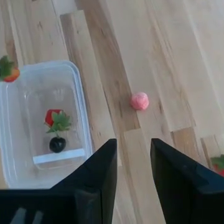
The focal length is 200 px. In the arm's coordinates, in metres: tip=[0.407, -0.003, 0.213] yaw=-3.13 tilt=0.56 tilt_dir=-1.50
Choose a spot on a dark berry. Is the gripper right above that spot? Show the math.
Dark berry: pixel (58, 144)
Spot straight below the gripper: (128, 151)
Error right in the picture ≈ -0.108 m
Error up in the picture ≈ 0.009 m
Picture right, in the arm's axes = (cos(yaw), sin(yaw)) = (cos(-3.13), sin(-3.13)) = (-1.000, -0.012)
Picture up, in the arm's axes = (-sin(yaw), cos(yaw)) = (0.012, -1.000)
Move = error right × picture right + error up × picture up = -0.108 × (-1.000, -0.012) + 0.009 × (0.012, -1.000) = (0.108, -0.008) m
Target = tip + move = (0.407, -0.003) + (0.108, -0.008) = (0.515, -0.011) m
Length of the move = √(0.108² + (-0.008)²) = 0.108 m
Lined up (within 0.02 m)? 0.108 ≥ 0.02, so no
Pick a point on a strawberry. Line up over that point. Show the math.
Strawberry: pixel (56, 118)
Spot straight below the gripper: (128, 151)
Error right in the picture ≈ -0.107 m
Error up in the picture ≈ 0.047 m
Picture right, in the arm's axes = (cos(yaw), sin(yaw)) = (cos(-3.13), sin(-3.13)) = (-1.000, -0.012)
Picture up, in the arm's axes = (-sin(yaw), cos(yaw)) = (0.012, -1.000)
Move = error right × picture right + error up × picture up = -0.107 × (-1.000, -0.012) + 0.047 × (0.012, -1.000) = (0.108, -0.046) m
Target = tip + move = (0.407, -0.003) + (0.108, -0.046) = (0.515, -0.049) m
Length of the move = √(0.108² + (-0.046)²) = 0.117 m
Lined up before moving (within 0.02 m)? 0.117 ≥ 0.02, so no
